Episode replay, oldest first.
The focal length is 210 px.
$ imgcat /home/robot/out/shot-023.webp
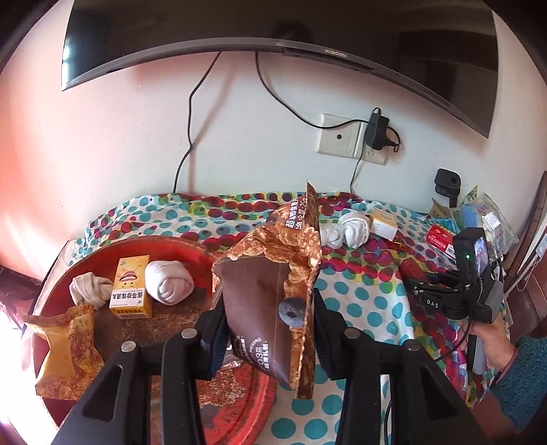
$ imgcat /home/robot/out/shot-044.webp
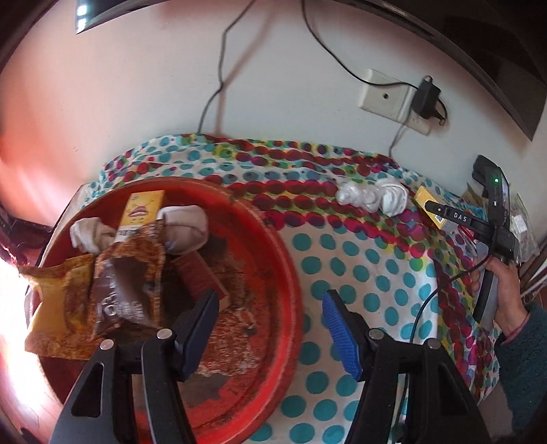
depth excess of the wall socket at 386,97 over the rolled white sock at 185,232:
7.4 centimeters.
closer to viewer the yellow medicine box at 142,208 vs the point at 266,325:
The point at 266,325.
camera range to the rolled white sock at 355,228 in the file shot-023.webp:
33.1 centimeters.
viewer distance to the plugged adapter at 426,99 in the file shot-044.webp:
22.5 centimeters.
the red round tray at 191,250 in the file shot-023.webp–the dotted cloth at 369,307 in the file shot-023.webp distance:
26.4 centimeters.
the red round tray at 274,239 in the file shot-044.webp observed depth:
21.0 centimeters.
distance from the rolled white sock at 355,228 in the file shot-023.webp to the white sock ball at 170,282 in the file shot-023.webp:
28.9 centimeters.
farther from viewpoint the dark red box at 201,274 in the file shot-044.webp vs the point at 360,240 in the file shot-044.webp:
The point at 360,240 in the file shot-044.webp.
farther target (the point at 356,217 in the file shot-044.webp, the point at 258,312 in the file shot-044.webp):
The point at 356,217 in the file shot-044.webp.
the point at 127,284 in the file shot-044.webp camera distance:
12.5 centimeters.
